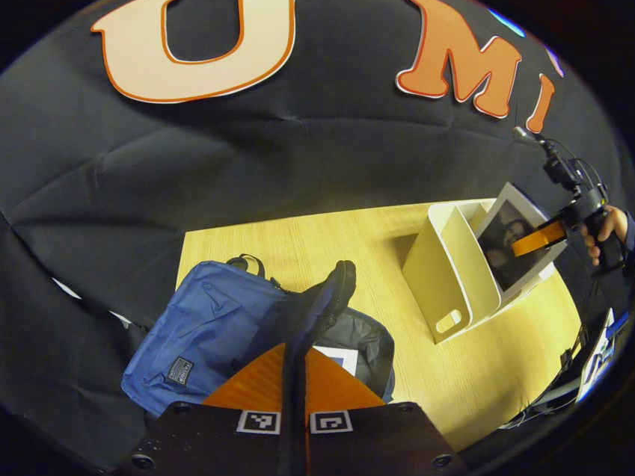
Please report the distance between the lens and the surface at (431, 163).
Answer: About 52.5 centimetres.
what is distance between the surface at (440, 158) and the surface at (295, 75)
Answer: About 41.6 centimetres.
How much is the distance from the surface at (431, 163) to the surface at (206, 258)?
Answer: About 62.4 centimetres.
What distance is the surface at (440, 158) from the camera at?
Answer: About 51.6 centimetres.
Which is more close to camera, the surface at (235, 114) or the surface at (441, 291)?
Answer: The surface at (235, 114).
